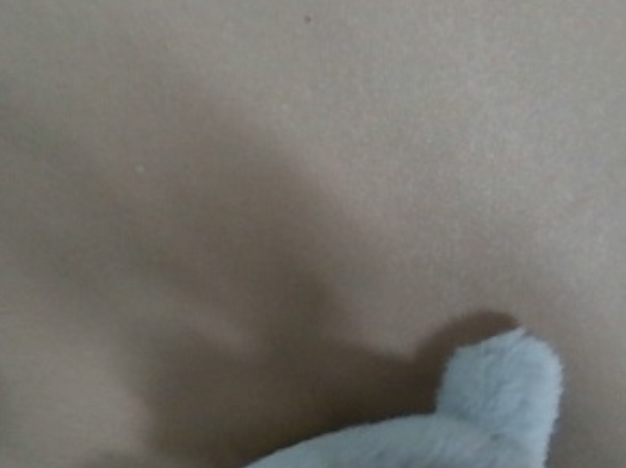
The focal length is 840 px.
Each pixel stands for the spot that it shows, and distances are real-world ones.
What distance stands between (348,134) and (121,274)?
0.198 feet

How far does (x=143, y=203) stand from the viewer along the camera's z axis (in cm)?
19.1

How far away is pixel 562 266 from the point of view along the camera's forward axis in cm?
21.1

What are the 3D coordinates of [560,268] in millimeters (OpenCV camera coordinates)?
(63, 9, 211)

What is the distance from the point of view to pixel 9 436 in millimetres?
203

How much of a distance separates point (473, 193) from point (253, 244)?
0.054 meters

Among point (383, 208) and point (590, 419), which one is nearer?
point (383, 208)

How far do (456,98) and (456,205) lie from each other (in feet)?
0.083

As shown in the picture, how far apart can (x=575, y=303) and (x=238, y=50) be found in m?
0.105

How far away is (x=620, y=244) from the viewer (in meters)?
0.211

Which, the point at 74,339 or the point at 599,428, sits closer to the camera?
the point at 74,339

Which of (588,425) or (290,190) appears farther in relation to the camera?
(588,425)

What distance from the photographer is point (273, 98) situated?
0.619ft

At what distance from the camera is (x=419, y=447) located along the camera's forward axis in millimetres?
188

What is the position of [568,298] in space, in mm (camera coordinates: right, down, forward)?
(67, 17, 214)

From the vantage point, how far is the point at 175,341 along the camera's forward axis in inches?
7.94

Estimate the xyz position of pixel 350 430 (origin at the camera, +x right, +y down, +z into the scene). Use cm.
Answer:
(0.9, 4.8, 20.1)

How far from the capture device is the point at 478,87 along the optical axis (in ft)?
0.636

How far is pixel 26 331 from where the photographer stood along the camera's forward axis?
0.643 ft

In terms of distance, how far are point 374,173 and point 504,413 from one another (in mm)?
66

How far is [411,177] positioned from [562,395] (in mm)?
77
